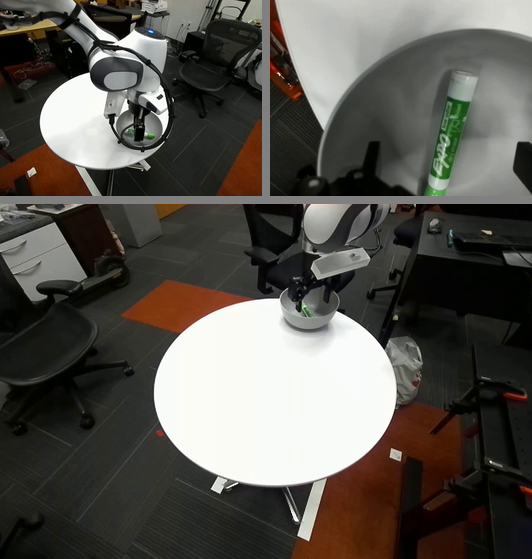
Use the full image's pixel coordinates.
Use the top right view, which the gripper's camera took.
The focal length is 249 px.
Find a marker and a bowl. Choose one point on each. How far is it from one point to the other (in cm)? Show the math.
Marker: at (450, 138), depth ≈ 17.8 cm
Bowl: at (391, 112), depth ≈ 18.0 cm
Offset across the image ≈ 4.6 cm
Depth offset = 18.0 - 17.8 = 0.2 cm
Straight-line distance = √(offset across the image² + depth offset²) = √(4.6² + 0.2²) = 4.6 cm
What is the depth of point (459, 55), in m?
0.161
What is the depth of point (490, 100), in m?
0.186
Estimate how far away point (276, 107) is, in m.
0.976
